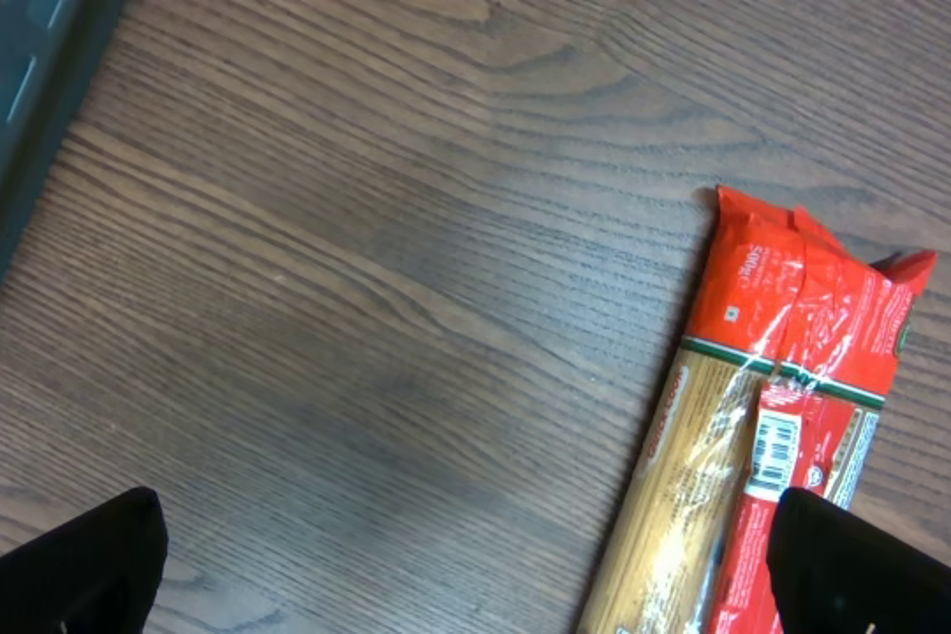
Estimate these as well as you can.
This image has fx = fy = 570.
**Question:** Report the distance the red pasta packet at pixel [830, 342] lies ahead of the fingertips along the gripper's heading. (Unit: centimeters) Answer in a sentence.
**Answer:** The gripper's remaining advance to be level with the red pasta packet at pixel [830, 342] is 11.8 cm.

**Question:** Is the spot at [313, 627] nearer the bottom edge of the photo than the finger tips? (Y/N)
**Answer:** Y.

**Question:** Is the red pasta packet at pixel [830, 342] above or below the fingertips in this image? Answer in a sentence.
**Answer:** The red pasta packet at pixel [830, 342] appears above the fingertips in the image.

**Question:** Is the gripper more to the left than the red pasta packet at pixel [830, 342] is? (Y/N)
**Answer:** Y.

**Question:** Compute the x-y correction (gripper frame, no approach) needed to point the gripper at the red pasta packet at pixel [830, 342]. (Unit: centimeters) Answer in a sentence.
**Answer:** It's 14.1 cm right and 3.0 cm down in the gripper's frame.

